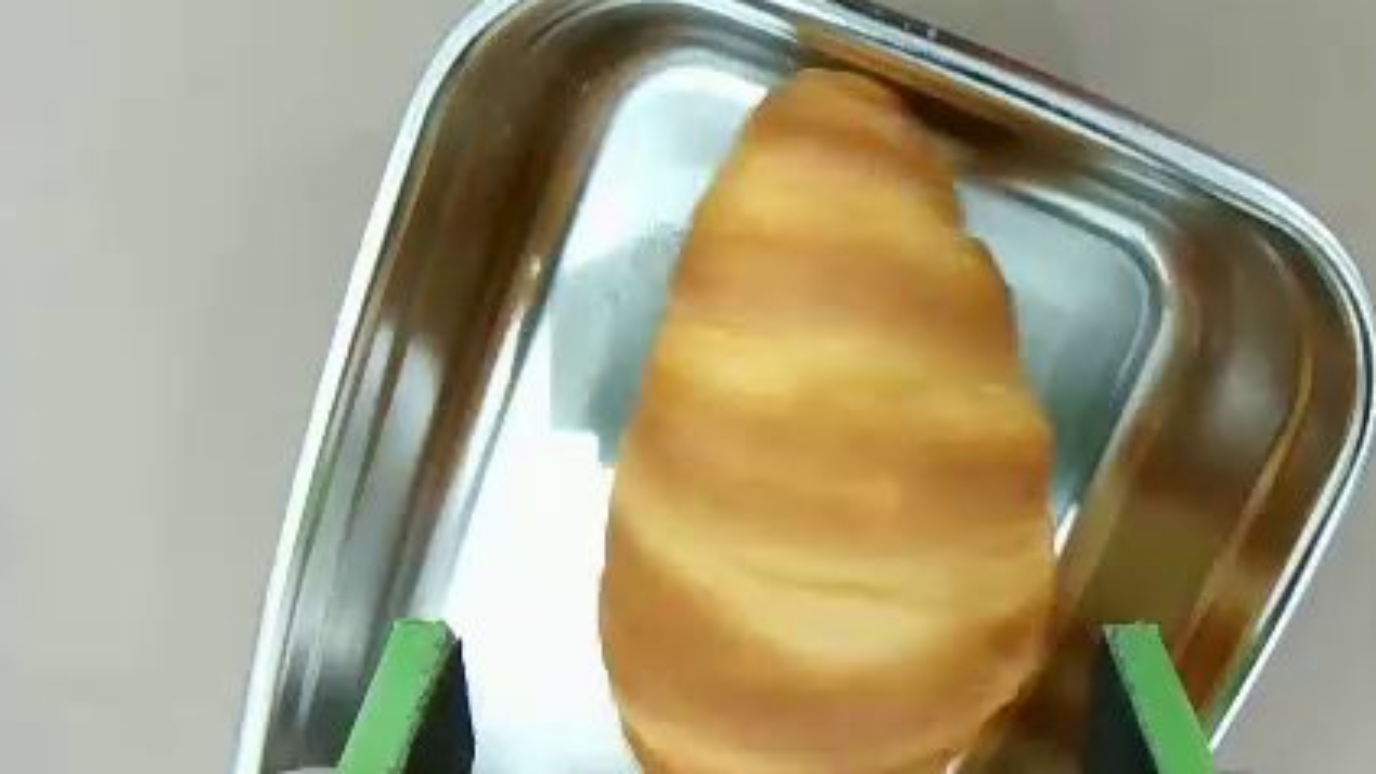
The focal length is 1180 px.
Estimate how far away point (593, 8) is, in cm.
14.3
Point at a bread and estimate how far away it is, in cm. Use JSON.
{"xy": [831, 528], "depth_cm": 15.0}
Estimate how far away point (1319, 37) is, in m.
0.18
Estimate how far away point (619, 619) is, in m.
0.16
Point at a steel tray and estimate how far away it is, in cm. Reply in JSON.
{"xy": [1198, 326], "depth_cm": 18.3}
